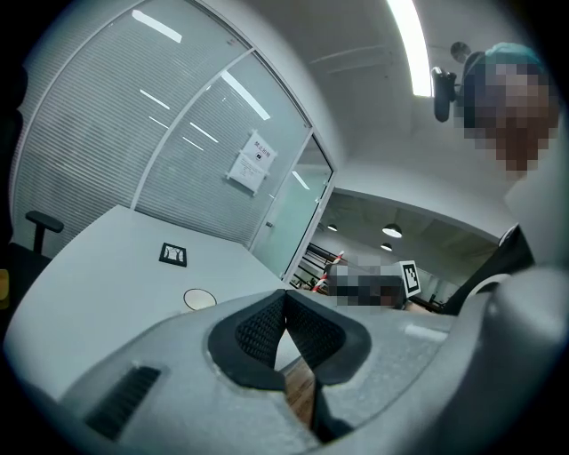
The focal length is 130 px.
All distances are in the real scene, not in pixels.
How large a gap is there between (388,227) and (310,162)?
106.78 inches

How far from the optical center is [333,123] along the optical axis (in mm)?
1738

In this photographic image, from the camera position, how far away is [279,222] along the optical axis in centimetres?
182.7

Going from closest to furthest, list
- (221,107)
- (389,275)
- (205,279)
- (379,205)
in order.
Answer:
1. (389,275)
2. (205,279)
3. (221,107)
4. (379,205)

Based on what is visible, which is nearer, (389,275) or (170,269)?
(389,275)

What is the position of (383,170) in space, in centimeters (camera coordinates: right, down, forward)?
(169.0, -95.0, 189.3)

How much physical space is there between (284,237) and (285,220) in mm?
276

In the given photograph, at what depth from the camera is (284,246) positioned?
2.08m

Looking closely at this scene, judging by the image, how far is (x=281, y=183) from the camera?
57.19 inches

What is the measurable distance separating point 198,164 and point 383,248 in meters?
6.86

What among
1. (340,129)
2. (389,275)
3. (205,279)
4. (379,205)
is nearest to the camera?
(389,275)

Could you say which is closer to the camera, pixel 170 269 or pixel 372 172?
pixel 170 269

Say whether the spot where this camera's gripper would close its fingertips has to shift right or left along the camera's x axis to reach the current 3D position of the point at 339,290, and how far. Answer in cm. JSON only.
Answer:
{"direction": "right", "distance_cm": 8.2}

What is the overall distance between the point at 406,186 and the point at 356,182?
81.8cm

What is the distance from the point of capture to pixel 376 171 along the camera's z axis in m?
1.96

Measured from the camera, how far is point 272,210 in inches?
57.83

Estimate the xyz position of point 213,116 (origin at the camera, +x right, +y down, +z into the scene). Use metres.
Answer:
(-0.527, -0.807, 0.759)

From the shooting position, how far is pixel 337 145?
198.8cm

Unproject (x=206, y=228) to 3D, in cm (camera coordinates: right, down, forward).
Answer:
(-66.3, 2.9, 104.0)

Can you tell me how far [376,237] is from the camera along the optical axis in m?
5.33

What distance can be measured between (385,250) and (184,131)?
7118 millimetres

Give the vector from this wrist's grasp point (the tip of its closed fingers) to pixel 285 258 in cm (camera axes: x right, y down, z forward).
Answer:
(0.6, 48.9, 206.1)

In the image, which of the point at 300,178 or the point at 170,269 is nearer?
the point at 170,269

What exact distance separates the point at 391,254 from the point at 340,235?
2527mm

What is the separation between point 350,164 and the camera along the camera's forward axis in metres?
2.29

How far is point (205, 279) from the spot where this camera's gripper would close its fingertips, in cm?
51.5

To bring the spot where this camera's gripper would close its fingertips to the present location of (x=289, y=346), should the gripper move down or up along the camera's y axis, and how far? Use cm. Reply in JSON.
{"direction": "down", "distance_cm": 33.1}
